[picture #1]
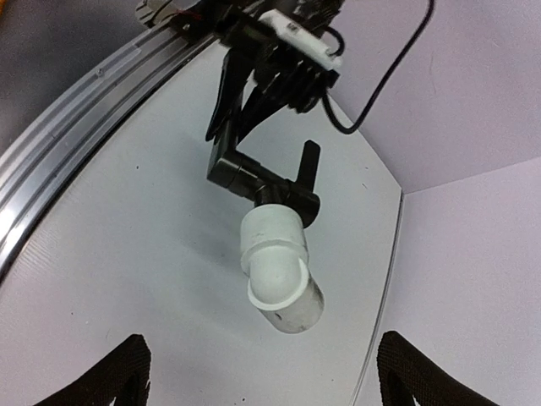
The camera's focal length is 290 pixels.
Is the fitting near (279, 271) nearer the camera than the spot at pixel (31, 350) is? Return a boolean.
true
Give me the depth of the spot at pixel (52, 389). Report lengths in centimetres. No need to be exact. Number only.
25
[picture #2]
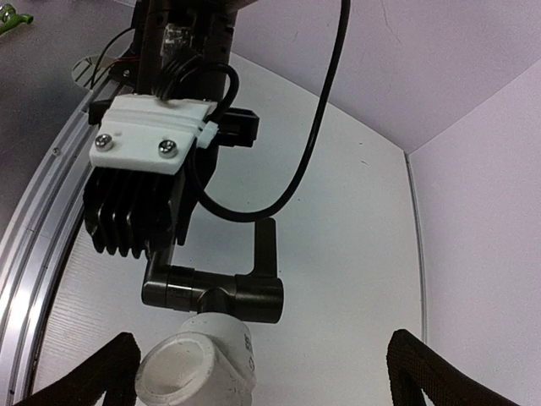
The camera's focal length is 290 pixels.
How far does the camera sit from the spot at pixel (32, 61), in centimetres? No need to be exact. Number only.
38
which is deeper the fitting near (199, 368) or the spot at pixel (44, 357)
spot at pixel (44, 357)
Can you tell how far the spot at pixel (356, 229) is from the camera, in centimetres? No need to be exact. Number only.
59
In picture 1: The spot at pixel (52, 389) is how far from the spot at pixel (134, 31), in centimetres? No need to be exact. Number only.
56
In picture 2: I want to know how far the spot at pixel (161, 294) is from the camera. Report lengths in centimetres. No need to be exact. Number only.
16
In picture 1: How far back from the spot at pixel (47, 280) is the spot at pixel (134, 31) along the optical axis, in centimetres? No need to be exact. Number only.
13
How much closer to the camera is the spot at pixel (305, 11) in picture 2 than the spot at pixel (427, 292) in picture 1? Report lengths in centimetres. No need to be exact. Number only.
10
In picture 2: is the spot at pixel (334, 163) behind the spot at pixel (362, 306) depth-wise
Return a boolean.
true
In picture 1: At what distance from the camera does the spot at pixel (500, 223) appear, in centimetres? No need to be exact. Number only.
59
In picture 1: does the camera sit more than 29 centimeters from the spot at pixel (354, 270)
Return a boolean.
true
